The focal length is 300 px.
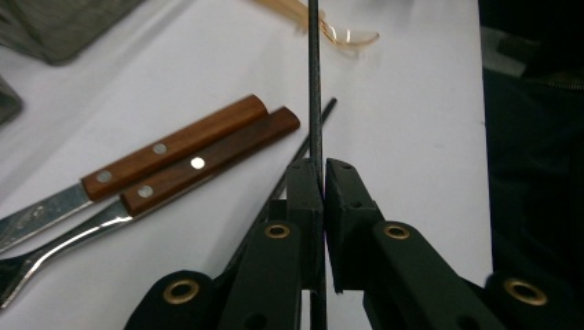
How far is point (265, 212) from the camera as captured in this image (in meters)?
0.145

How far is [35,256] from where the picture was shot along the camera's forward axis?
0.119 metres

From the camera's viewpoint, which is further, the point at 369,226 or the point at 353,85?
the point at 353,85

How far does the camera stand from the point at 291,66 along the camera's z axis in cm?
20.7

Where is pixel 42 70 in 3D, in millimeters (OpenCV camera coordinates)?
(-149, -56, 176)

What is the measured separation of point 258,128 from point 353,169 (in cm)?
7.7

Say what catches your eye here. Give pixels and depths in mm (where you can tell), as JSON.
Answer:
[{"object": "thin black chopstick", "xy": [316, 96]}, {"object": "orange spoon", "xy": [338, 32], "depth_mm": 235}]

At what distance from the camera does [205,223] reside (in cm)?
14.0

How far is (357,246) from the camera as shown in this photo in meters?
0.078

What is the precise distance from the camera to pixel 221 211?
0.472 feet

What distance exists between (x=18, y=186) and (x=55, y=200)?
2.4 cm

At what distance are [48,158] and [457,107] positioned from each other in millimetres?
246

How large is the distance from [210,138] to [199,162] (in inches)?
0.64

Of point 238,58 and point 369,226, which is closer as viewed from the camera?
point 369,226

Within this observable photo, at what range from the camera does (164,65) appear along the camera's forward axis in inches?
7.53

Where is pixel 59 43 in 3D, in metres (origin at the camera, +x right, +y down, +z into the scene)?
(-0.135, -0.071, 0.172)

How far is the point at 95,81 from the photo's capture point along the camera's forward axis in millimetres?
177

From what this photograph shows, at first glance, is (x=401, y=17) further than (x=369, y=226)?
Yes
